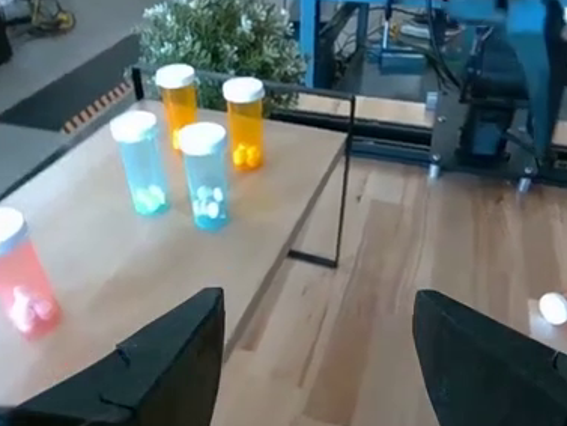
The pink-red bottle at (11, 268) has a depth from the camera of 21.8 cm.
Judging by eye, pixel (145, 392) is 6.0 cm from the camera.
In camera coordinates, pixel (217, 116) has a depth of 42.4 cm.
The camera is separated from pixel (269, 371) by 39.5 cm.
